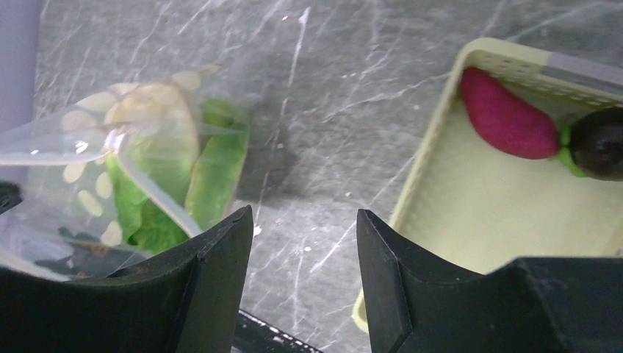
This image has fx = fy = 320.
Given the point at (448,325) and the point at (499,229), return the one farther from the camera.
=> point at (499,229)
Report the depth value at the point at (364,154). Use millimetres. Just the number.
=> 391
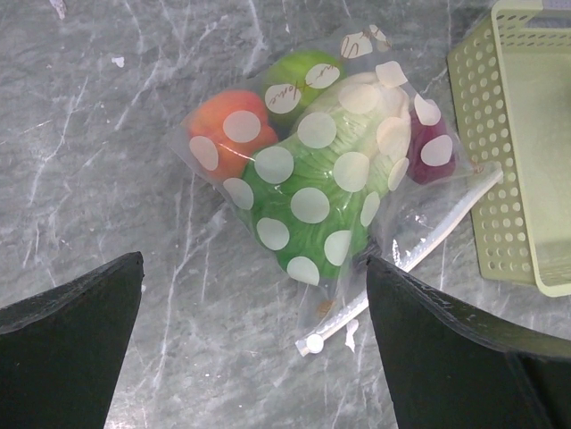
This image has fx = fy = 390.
Given the point at (331,338) and the point at (566,127), return the one farther from the camera.
=> point at (566,127)
Report the depth value at the point at (441,175). Use millimetres. Just the number.
=> 353
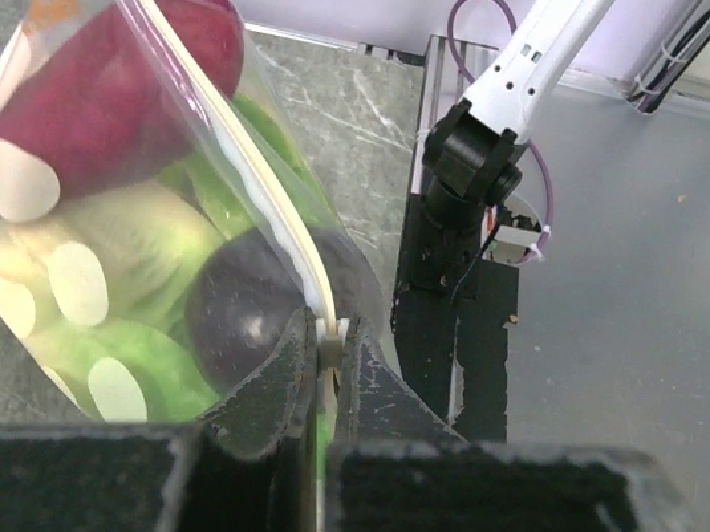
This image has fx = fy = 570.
Given the point at (410,88) and the point at (40,348), return the one farther from the camera.
=> point at (410,88)
Report the depth value at the point at (402,129). Use millimetres. Just the number.
=> 685
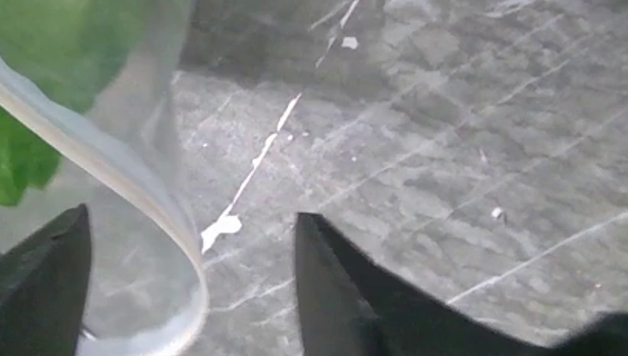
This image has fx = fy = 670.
Given the point at (119,239) and the point at (582,3), return the one farther from the camera.
=> point at (119,239)
Report the depth value at the point at (223,282). Use millimetres. Just the number.
=> 402
